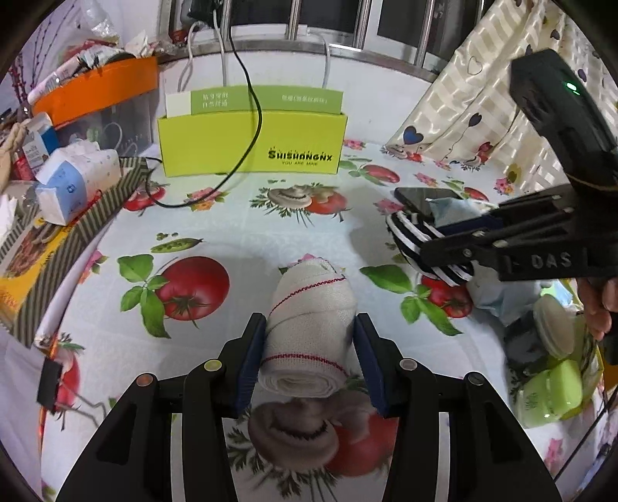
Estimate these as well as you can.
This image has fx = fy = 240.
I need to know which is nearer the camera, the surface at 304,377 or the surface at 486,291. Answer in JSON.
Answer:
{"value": "surface at 304,377"}
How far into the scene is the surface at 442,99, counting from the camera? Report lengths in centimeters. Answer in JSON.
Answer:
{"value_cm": 37.3}
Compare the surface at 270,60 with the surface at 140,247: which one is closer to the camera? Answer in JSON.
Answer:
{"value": "surface at 140,247"}
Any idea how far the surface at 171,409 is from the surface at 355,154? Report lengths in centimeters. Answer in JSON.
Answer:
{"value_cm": 47.5}
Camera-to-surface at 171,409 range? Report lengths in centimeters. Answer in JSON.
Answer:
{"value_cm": 6.1}
